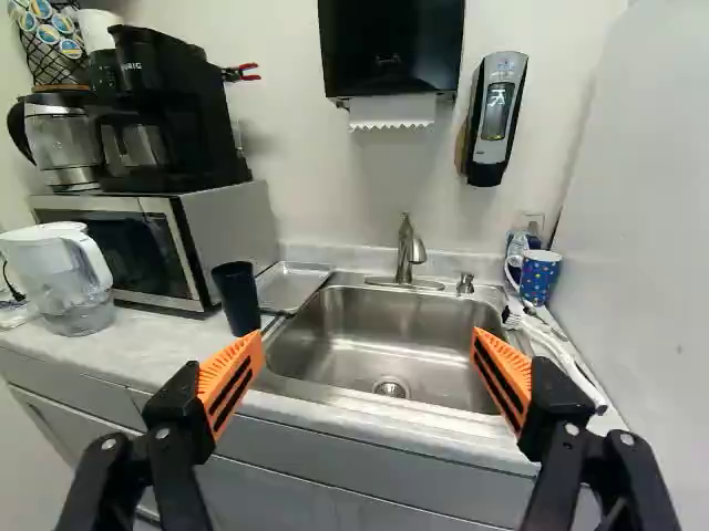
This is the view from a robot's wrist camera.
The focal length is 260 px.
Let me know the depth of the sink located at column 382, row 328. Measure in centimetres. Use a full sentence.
From the look of it, the sink located at column 382, row 328 is 89.3cm from the camera.

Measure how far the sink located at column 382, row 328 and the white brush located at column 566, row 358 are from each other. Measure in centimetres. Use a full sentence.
The distance of the sink located at column 382, row 328 from the white brush located at column 566, row 358 is about 50.4cm.

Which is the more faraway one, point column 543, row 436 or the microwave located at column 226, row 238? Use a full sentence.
Of point column 543, row 436 and the microwave located at column 226, row 238, the one sitting further away is the microwave located at column 226, row 238.

